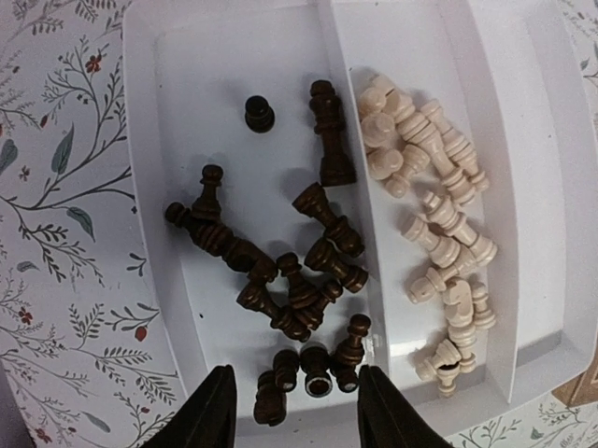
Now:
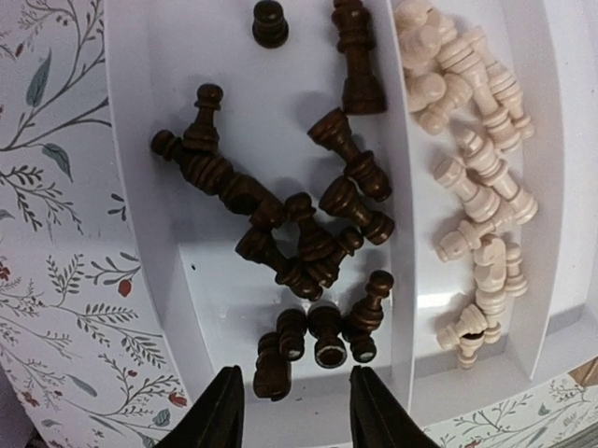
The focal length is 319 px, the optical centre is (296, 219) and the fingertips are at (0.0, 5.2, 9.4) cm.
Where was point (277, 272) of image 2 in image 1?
[271, 318]
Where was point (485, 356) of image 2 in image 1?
[466, 385]
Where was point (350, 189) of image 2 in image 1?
[329, 248]
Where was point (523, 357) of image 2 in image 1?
[502, 383]
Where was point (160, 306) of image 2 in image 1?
[175, 347]
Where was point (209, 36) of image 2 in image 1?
[210, 123]
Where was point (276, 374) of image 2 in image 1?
[272, 404]
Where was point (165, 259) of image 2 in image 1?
[177, 308]
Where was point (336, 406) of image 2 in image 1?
[329, 434]
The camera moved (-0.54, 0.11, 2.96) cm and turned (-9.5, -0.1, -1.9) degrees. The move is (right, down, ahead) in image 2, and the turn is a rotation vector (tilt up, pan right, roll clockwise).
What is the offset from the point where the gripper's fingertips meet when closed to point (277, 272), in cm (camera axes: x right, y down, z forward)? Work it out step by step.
In image 1: (271, 318)
Lens distortion: too large to triangulate
Depth ~ 13.7 cm
Right of the camera = (x - centre x) * depth / focal length = (277 - 296) * 13.7 / 319 = -0.8 cm
Down from the camera = (y - centre y) * depth / focal length = (272 - 219) * 13.7 / 319 = 2.3 cm
Offset = (right, down, depth) - fingertips = (-0.8, 2.3, 13.7) - (0.0, 5.2, 9.4) = (-0.8, -2.9, 4.3) cm
Would the fingertips close on that exact spot? no
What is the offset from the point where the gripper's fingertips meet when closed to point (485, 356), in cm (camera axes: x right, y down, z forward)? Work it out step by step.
In image 1: (466, 385)
Lens distortion: too large to triangulate
Depth ~ 16.5 cm
Right of the camera ~ 12.0 cm
Down from the camera ~ 8.6 cm
Offset = (right, down, depth) - fingertips = (12.0, 8.6, 16.5) - (0.0, 5.2, 9.4) = (12.0, 3.4, 7.1) cm
Would the fingertips close on that exact spot? no
